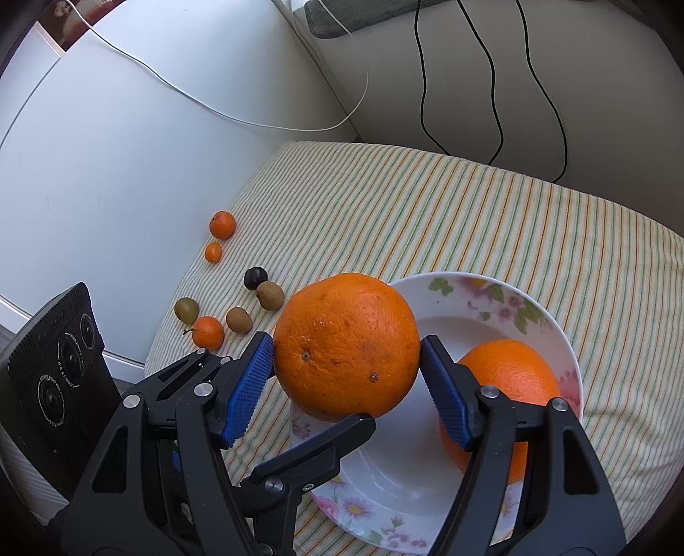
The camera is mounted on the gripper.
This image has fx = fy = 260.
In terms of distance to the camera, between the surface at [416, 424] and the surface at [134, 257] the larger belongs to the surface at [134, 257].
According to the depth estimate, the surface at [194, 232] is thirty-six centimetres from the camera.
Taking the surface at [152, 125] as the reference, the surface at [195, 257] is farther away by thirteen centimetres.
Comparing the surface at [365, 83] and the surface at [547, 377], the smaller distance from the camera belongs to the surface at [547, 377].
